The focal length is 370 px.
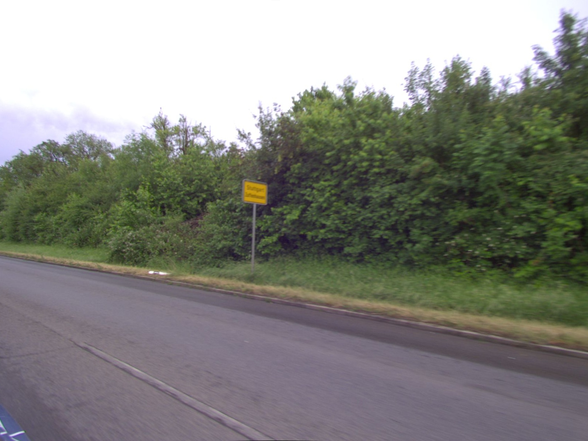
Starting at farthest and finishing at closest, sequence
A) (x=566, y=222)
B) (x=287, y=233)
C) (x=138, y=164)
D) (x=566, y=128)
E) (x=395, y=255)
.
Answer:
1. (x=138, y=164)
2. (x=287, y=233)
3. (x=395, y=255)
4. (x=566, y=128)
5. (x=566, y=222)

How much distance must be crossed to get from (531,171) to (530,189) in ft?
1.59

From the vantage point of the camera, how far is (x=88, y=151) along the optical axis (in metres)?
47.5

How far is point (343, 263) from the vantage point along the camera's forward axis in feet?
37.2

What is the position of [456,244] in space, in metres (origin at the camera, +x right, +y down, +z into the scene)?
(4.33, 0.61, 9.96)

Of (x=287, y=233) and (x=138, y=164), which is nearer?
(x=287, y=233)

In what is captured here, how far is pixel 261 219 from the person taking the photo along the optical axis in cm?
1326

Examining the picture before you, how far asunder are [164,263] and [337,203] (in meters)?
7.49

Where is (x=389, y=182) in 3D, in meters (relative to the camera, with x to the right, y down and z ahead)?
(2.97, -1.15, 11.58)

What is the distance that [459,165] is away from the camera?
10686 millimetres

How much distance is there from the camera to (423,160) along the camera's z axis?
989 cm

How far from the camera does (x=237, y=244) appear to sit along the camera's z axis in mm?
13429

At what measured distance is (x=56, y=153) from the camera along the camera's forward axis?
48138 millimetres

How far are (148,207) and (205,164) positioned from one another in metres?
4.17

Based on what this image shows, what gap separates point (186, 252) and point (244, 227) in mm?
2621

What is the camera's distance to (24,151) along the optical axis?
47.4 meters

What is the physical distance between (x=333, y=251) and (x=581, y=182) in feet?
22.4

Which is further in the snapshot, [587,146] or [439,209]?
[439,209]

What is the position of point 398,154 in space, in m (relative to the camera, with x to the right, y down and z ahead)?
(3.10, -1.88, 10.99)

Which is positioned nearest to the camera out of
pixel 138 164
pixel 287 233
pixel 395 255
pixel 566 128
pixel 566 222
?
pixel 566 222

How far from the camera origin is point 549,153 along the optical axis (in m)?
9.02

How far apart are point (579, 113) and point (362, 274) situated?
23.8ft

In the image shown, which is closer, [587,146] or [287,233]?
[587,146]
